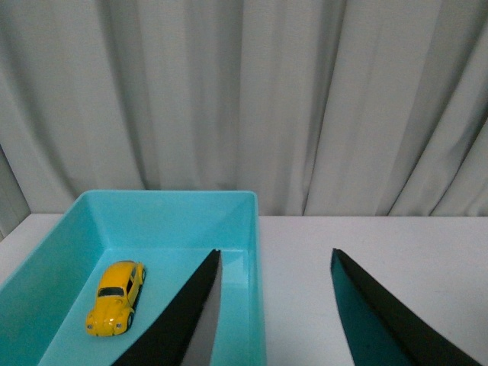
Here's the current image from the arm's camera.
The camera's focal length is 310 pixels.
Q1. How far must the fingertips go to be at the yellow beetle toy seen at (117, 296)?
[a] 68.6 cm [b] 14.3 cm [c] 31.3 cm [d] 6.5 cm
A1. [c]

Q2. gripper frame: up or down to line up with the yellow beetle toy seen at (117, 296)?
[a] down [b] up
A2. [a]

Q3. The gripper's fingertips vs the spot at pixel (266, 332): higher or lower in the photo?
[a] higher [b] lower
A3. [a]

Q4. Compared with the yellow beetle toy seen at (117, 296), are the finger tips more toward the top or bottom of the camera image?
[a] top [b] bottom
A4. [a]

